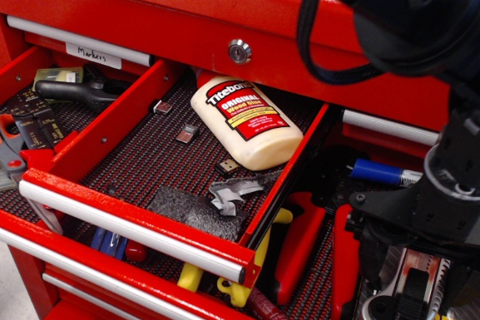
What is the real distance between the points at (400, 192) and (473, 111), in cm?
8.1
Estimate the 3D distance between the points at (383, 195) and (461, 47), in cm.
16.6
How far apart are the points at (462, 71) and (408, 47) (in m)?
0.036
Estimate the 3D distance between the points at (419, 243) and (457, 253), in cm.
2.2
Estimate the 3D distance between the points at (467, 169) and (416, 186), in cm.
6.8
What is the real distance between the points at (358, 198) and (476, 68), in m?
0.135
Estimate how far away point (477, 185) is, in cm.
23.5
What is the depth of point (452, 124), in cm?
23.4
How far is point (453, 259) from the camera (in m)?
0.299
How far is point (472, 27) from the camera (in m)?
0.142
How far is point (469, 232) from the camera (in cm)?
26.8
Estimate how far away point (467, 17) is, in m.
0.135
